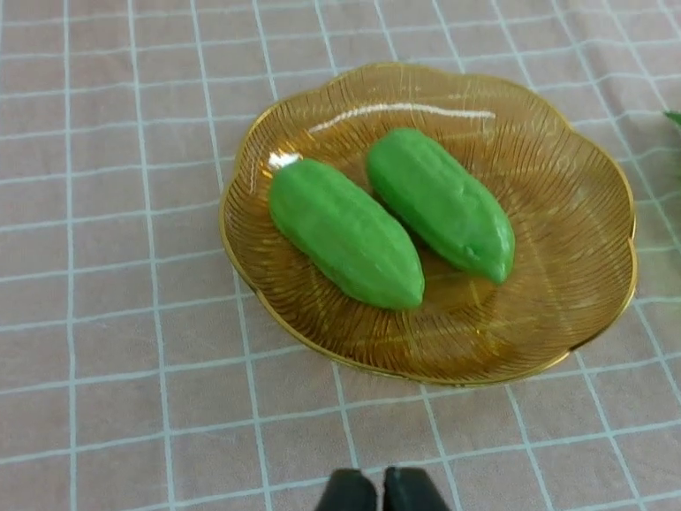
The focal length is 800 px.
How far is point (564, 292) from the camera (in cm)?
48.5
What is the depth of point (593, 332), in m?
0.435
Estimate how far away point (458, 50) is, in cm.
61.4
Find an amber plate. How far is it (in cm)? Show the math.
Location: (487, 334)
Opposite edges: (225, 193), (635, 257)
Span in the image = sqrt((635 - 225)^2 + (257 - 193)^2) = 415 px
Actual span ≈ 24.4 cm
Depth = focal length * actual span / span in the image = 800 * 24.4 / 415 = 47.0 cm
